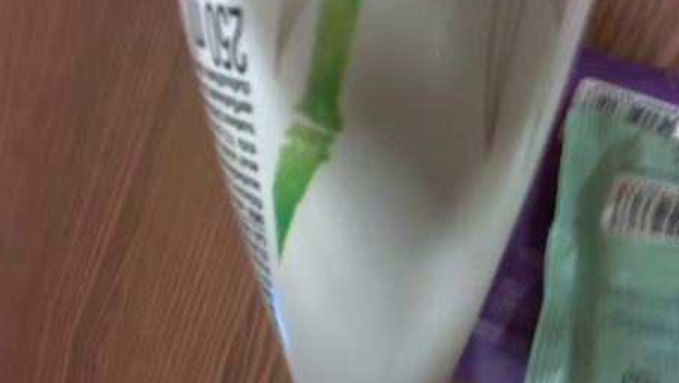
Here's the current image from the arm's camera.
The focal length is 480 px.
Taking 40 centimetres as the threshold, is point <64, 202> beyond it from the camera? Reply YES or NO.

NO

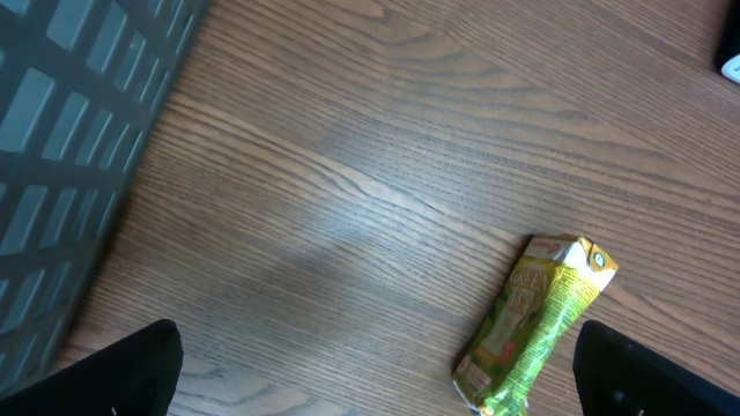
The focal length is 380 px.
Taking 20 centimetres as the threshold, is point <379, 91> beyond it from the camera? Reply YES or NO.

YES

